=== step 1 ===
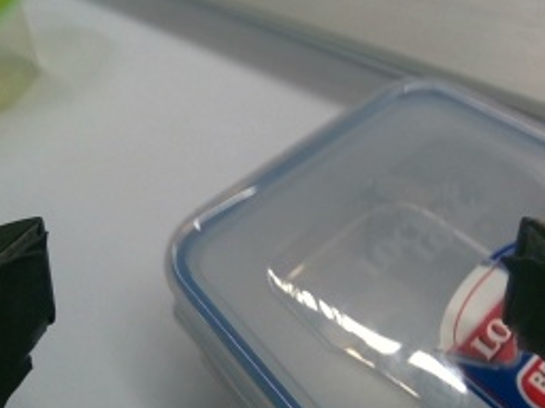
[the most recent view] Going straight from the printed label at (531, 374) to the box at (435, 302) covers 40 mm.
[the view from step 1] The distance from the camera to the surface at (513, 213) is 218 mm.
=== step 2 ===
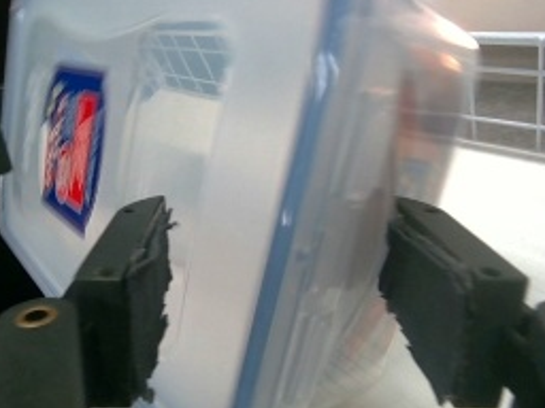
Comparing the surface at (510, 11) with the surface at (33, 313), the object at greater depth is the surface at (510, 11).
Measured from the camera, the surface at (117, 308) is 70 mm away.
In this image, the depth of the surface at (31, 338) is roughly 59 mm.
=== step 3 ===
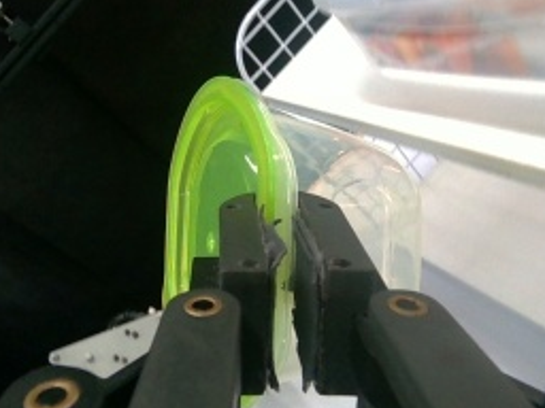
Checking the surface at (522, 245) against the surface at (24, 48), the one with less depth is the surface at (522, 245).
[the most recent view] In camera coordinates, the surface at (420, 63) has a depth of 232 mm.
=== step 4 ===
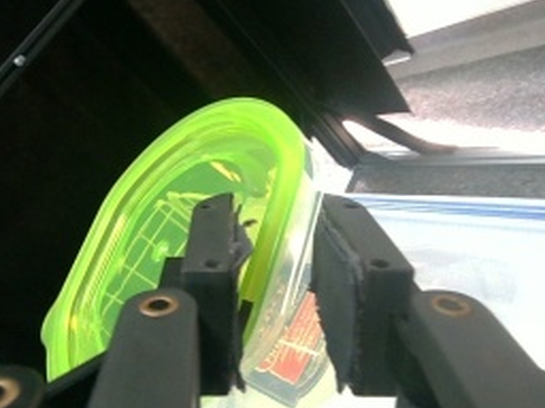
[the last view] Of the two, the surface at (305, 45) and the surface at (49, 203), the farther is the surface at (305, 45).
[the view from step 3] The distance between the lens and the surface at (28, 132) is 1111 mm.
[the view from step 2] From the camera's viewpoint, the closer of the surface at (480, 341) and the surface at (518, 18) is the surface at (480, 341).
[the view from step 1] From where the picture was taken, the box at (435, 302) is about 194 mm away.
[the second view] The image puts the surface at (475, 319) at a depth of 72 mm.
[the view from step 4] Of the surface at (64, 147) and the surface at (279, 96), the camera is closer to the surface at (64, 147).
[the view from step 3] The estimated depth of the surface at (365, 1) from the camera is 211 mm.
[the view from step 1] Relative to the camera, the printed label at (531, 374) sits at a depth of 173 mm.
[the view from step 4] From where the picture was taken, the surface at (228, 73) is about 1410 mm away.
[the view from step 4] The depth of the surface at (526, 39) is 1457 mm.
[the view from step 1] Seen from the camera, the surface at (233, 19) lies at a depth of 342 mm.
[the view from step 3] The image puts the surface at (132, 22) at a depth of 1119 mm.
